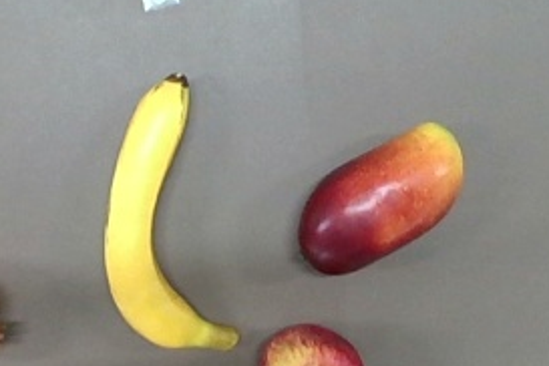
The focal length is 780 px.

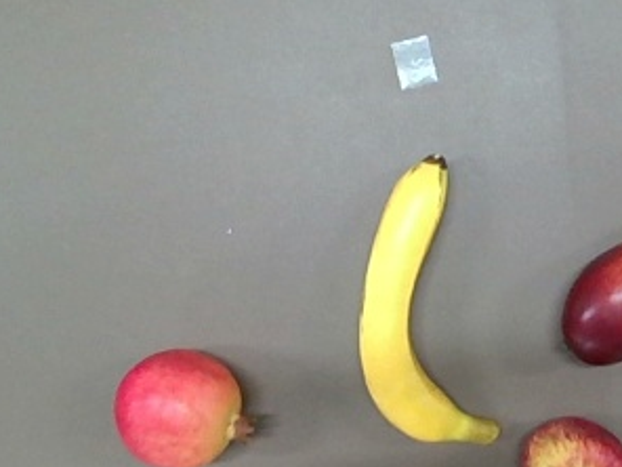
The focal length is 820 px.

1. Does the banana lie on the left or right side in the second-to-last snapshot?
left
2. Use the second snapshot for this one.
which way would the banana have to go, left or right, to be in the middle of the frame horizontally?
left
